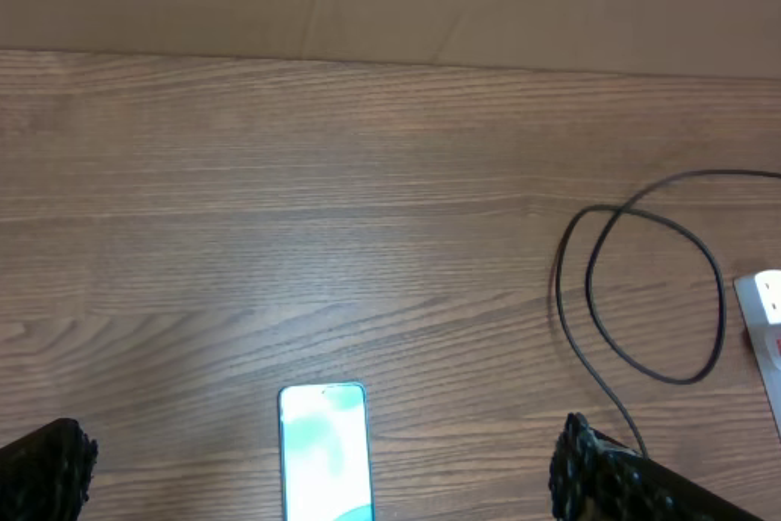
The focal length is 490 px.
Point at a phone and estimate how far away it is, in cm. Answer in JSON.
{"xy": [324, 447], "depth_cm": 42.3}
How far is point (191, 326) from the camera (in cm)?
43.0
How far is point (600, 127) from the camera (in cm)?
57.0
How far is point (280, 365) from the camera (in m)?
0.44
